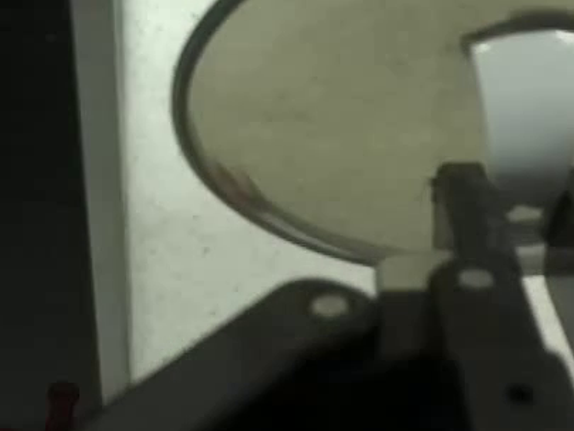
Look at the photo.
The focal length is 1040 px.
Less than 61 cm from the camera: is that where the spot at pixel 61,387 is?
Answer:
Yes.
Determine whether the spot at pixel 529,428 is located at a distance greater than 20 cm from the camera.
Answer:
No.
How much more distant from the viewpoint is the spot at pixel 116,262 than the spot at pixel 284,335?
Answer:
21.0 cm.
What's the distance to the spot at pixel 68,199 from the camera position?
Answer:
30.2 cm.
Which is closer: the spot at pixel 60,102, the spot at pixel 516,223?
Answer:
The spot at pixel 516,223.
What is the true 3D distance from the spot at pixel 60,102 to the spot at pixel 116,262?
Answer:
7.1 cm.
